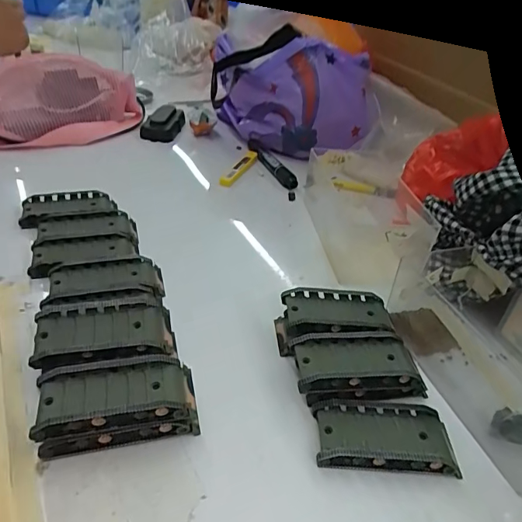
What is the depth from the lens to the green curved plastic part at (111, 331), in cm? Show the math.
Opposite edges: (34, 340), (170, 322)
Real span across the view ≈ 10.4 cm
Span in pixels = √((170 - 34)² + (340 - 322)²) = 137 px
Focal length ≈ 450 px
Distance = focal length × real span / span in pixels = 450 × 10.4 / 137 = 34.2 cm
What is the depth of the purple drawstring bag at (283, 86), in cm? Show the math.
Opposite edges: (210, 92), (367, 92)
Real span across the view ≈ 22.9 cm
Span in pixels = 367 - 210 = 157 px
Distance = focal length × real span / span in pixels = 450 × 22.9 / 157 = 65.6 cm
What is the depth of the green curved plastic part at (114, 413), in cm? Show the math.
Opposite edges: (29, 431), (195, 401)
Real span across the view ≈ 11.3 cm
Span in pixels = √((195 - 29)² + (431 - 401)²) = 169 px
Distance = focal length × real span / span in pixels = 450 × 11.3 / 169 = 30.1 cm
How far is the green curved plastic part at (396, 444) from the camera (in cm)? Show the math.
Opposite edges: (318, 433), (451, 445)
Real span across the view ≈ 9.2 cm
Span in pixels = √((451 - 318)² + (445 - 433)²) = 134 px
Distance = focal length × real span / span in pixels = 450 × 9.2 / 134 = 30.9 cm
